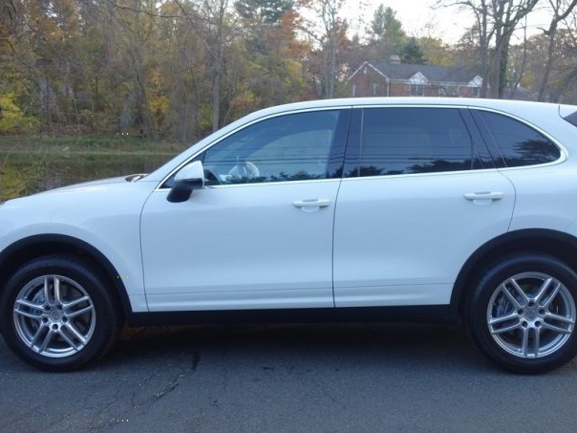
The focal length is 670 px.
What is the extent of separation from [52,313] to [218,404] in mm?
1471

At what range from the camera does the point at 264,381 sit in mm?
4574

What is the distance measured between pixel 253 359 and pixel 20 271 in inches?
70.0

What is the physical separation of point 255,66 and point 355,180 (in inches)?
1318

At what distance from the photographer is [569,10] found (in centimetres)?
1880

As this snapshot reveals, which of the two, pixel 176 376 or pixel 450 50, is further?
pixel 450 50

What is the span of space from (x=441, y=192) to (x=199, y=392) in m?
2.09

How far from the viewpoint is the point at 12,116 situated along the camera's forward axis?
48.9ft

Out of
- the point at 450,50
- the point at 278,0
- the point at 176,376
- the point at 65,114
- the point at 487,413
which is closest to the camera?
the point at 487,413

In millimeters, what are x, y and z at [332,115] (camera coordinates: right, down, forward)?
(321, -729, 4858)

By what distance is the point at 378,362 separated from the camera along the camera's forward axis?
492 centimetres

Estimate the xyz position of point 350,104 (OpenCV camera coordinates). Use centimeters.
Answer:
(45, -81, 489)

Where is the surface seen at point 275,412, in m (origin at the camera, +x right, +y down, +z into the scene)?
(-0.08, 1.19, 4.07)

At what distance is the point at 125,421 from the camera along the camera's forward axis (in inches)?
157

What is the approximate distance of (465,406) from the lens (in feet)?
13.5

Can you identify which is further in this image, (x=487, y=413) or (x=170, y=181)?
(x=170, y=181)

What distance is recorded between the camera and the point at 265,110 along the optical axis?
4940 millimetres

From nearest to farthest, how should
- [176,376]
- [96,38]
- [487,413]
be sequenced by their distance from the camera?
[487,413]
[176,376]
[96,38]

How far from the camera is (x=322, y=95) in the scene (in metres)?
50.3

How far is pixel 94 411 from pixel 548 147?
351cm

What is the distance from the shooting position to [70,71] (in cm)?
1141

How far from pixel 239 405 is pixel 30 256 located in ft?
6.39

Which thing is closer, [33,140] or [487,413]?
[487,413]
